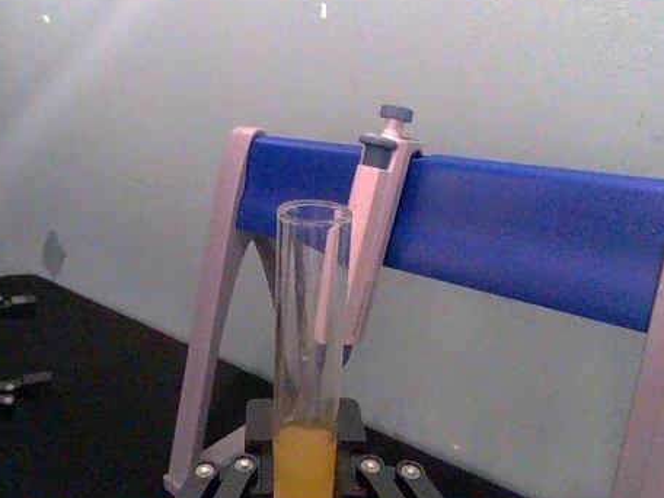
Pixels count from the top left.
**Question:** 150 centimetres: is point column 181, row 307 farther than that from the camera? Return a boolean.
**Answer:** False

**Question:** Is the distance from the camera to point column 178, row 309 smaller than the distance from the camera to point column 501, row 286? Return a boolean.
**Answer:** False

**Question:** Which one is less deep in the scene, point column 520, row 185 or point column 570, row 102?
**Answer:** point column 520, row 185

**Question:** Tell me how far into the scene point column 522, row 482 sits, measured from the camera. Answer in centimeters. Just the number.
**Answer:** 45.7

**Question:** How far off is point column 261, row 131 from whoever took this picture in centimeters? Just the number.
**Answer:** 40.2

**Question:** If I drew a straight line from point column 520, row 185 to point column 501, row 286, how long would it be in centimeters? Just the number.
**Answer:** 5.1

